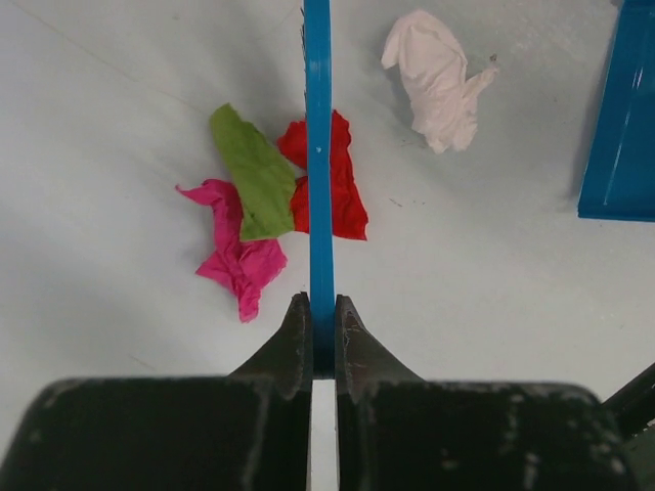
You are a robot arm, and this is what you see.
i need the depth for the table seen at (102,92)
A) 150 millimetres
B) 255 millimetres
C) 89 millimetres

B

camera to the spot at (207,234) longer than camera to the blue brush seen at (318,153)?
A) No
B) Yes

B

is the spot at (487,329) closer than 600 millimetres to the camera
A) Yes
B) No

A

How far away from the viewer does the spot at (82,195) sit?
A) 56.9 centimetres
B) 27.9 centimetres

B

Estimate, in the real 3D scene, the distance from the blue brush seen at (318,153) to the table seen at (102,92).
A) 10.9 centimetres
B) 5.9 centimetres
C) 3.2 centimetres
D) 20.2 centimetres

D

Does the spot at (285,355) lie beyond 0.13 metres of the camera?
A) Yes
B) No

B

